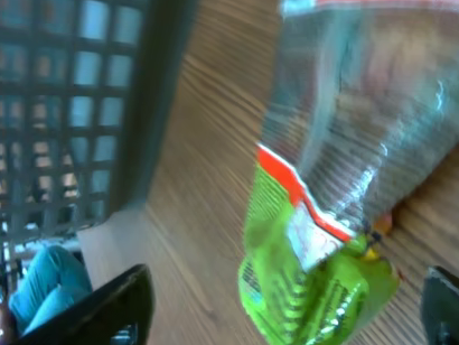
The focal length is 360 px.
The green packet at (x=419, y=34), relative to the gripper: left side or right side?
Right, that's it.
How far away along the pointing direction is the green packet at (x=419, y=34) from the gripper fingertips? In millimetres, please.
39 mm in the pointing direction.
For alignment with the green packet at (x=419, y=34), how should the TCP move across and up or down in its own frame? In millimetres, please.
Move the gripper 39 mm right and 58 mm up.
